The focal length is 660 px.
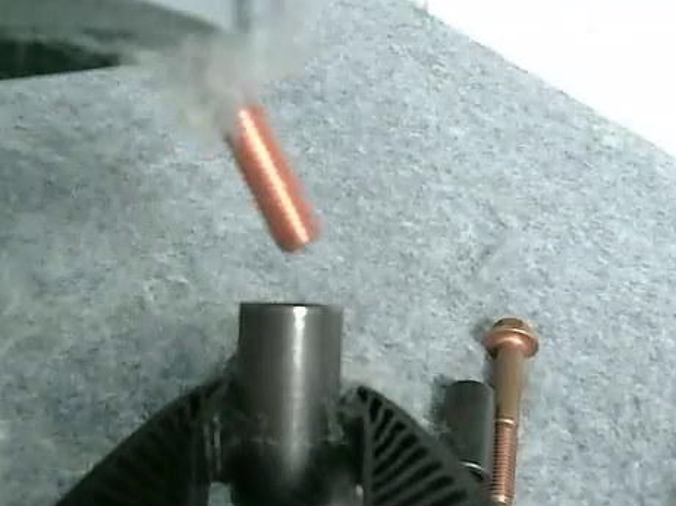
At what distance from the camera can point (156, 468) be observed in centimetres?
9.6

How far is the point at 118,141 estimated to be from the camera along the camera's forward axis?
28.0 cm

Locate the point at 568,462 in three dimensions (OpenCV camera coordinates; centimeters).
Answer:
(8.1, 7.4, 23.5)

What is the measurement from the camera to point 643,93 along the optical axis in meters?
0.41

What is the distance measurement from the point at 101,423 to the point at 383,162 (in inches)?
7.38

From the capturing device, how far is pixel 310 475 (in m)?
0.11

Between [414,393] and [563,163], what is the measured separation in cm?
19.9

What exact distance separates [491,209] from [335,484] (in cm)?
23.3

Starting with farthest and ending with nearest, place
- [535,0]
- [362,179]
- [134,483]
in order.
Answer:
[535,0]
[362,179]
[134,483]

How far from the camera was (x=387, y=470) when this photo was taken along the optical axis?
0.332 ft

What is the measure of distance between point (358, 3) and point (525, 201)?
188 mm

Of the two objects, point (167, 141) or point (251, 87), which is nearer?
point (251, 87)

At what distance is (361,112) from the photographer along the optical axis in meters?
0.35

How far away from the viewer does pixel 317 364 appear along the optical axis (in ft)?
0.38

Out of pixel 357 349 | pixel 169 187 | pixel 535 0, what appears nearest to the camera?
pixel 357 349

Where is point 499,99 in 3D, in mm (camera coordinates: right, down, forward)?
(98, -93, 406)

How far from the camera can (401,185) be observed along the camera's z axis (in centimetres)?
31.8

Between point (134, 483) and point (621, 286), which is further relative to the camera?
point (621, 286)

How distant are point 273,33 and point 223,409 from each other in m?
0.06

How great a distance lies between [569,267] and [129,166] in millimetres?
203

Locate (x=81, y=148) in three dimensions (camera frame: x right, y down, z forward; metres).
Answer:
(-0.105, -0.043, 0.270)

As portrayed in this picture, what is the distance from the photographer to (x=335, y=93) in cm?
35.7

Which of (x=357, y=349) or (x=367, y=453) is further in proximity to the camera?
(x=357, y=349)
